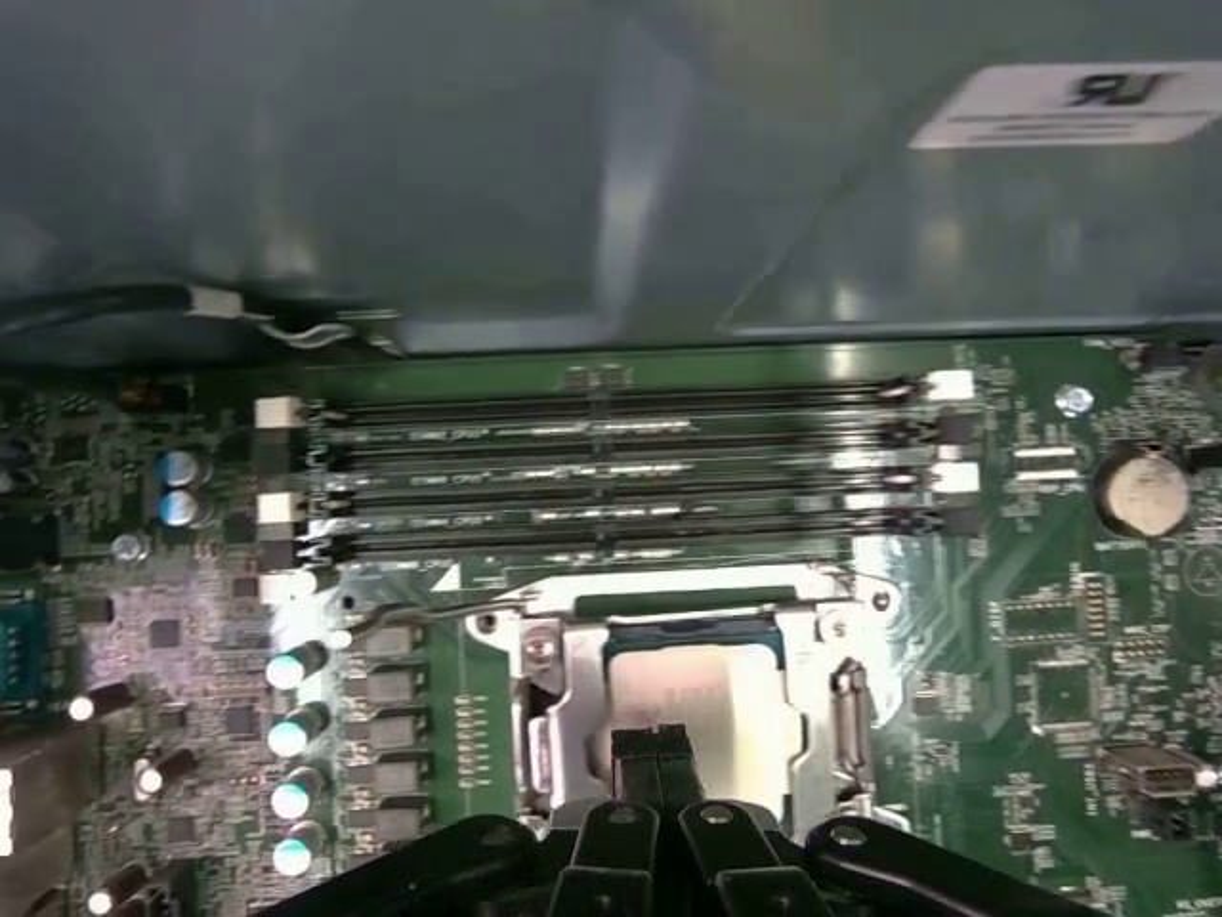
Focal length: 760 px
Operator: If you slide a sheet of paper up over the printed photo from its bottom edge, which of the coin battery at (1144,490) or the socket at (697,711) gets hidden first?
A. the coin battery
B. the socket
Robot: B. the socket
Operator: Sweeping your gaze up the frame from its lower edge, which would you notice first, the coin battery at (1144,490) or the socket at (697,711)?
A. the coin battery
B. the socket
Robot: B. the socket
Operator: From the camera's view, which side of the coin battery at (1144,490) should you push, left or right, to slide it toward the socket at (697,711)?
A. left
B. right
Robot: B. right
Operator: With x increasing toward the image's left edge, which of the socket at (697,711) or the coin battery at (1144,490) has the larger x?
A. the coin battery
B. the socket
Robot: B. the socket
